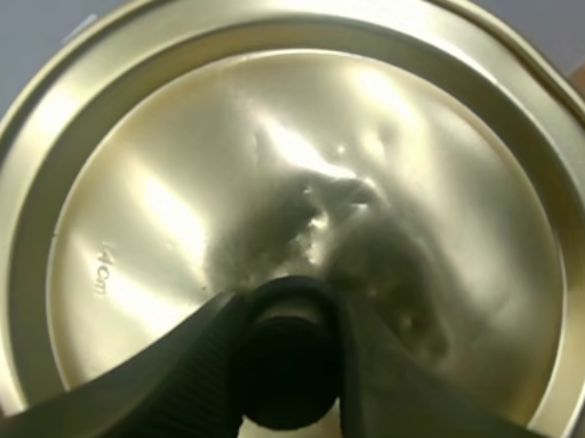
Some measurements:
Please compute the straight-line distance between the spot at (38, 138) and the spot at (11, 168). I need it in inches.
0.5 in
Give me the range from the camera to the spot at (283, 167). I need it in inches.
6.0 in
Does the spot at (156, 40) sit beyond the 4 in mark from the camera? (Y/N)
Y
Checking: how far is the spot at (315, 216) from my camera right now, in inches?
5.9 in
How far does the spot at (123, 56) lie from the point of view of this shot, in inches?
5.9 in
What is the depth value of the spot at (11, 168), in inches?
6.2 in
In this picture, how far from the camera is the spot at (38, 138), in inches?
6.1 in
